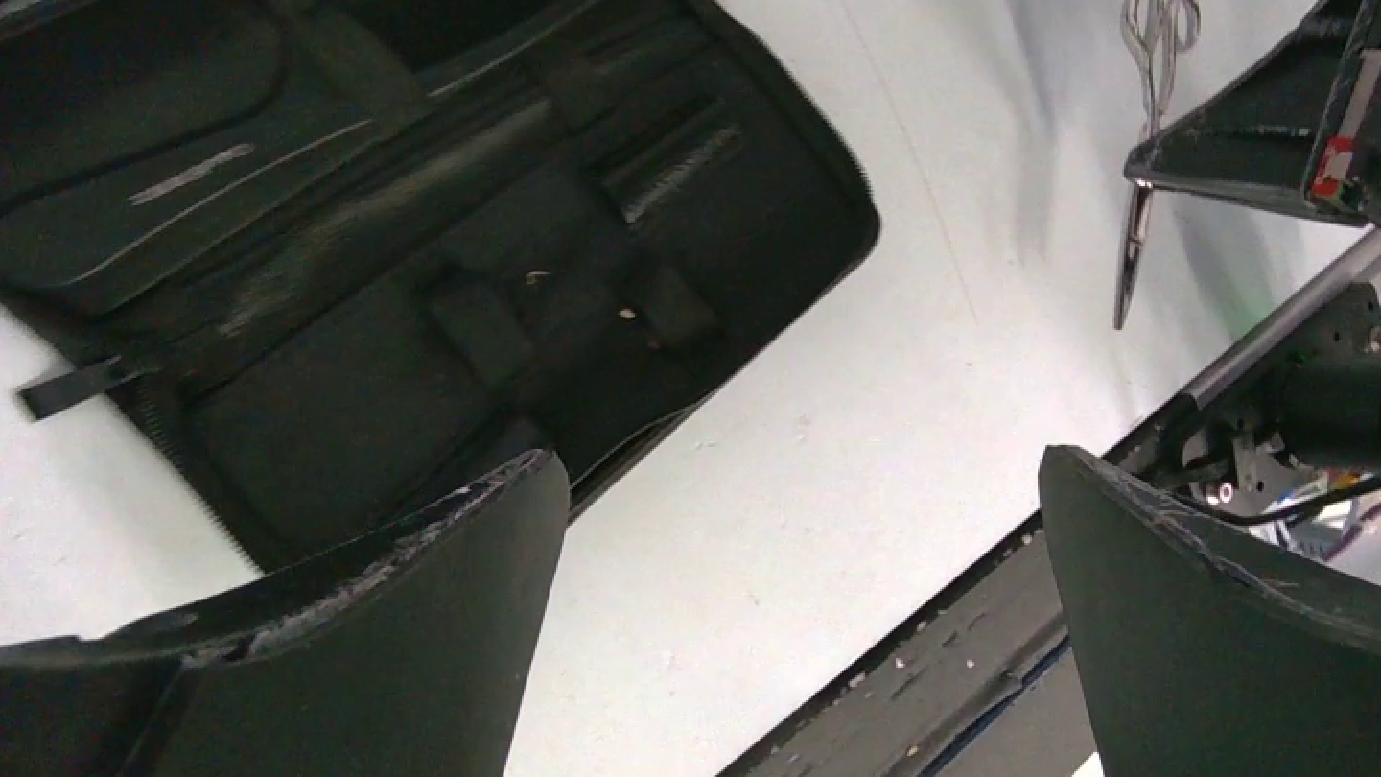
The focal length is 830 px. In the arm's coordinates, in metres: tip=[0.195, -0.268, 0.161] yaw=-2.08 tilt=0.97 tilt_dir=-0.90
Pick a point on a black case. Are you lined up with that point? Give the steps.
Black case: pixel (428, 194)
Spot straight below the gripper: (623, 430)
Gap right in the image ≈ -0.052 m
Gap up in the image ≈ 0.072 m
Image right, in the arm's axes = (cos(yaw), sin(yaw)) = (cos(-2.08), sin(-2.08)) = (-0.487, -0.873)
Image up, in the arm's axes = (-sin(yaw), cos(yaw)) = (0.873, -0.487)
Move = gap right * image right + gap up * image up = -0.052 * (-0.487, -0.873) + 0.072 * (0.873, -0.487) = (0.088, 0.010) m
New position = tip + move = (0.195, -0.268) + (0.088, 0.010) = (0.283, -0.258) m
Distance to move = sqrt(0.088^2 + 0.010^2) = 0.089 m
Lined up (within 0.02 m)? 0.089 >= 0.02, so no
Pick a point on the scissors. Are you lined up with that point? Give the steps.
Scissors: pixel (1157, 16)
Spot straight below the gripper: (623, 430)
Gap right in the image ≈ 0.285 m
Gap up in the image ≈ 0.196 m
Image right, in the arm's axes = (cos(yaw), sin(yaw)) = (cos(-2.08), sin(-2.08)) = (-0.487, -0.873)
Image up, in the arm's axes = (-sin(yaw), cos(yaw)) = (0.873, -0.487)
Move = gap right * image right + gap up * image up = 0.285 * (-0.487, -0.873) + 0.196 * (0.873, -0.487) = (0.032, -0.344) m
New position = tip + move = (0.195, -0.268) + (0.032, -0.344) = (0.227, -0.612) m
Distance to move = sqrt(0.032^2 + (-0.344)^2) = 0.345 m
Lined up (within 0.02 m)? 0.345 >= 0.02, so no
